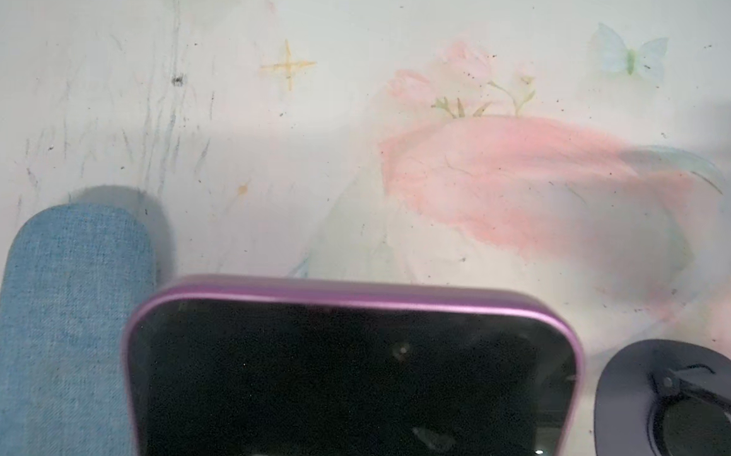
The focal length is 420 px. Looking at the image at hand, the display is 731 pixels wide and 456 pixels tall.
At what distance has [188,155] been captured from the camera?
22.7 cm

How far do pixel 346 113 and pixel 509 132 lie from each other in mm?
89

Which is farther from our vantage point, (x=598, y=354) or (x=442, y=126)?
(x=442, y=126)

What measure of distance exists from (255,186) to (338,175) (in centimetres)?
4.4

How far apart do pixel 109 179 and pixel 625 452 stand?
0.915 feet

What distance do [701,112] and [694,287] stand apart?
0.319ft

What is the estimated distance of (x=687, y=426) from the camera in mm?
189

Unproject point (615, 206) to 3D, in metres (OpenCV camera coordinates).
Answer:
(0.129, -0.007, 0.237)

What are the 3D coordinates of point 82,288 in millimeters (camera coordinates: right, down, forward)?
(-116, 23, 163)

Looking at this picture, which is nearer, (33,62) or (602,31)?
(33,62)

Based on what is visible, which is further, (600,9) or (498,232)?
(600,9)

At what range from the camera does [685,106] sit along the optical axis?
26.6 cm

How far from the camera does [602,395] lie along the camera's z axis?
0.197 meters

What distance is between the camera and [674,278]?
0.224m

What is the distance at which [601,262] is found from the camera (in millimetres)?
223

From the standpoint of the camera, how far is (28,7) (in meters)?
0.255

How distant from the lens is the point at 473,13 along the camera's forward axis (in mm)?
279
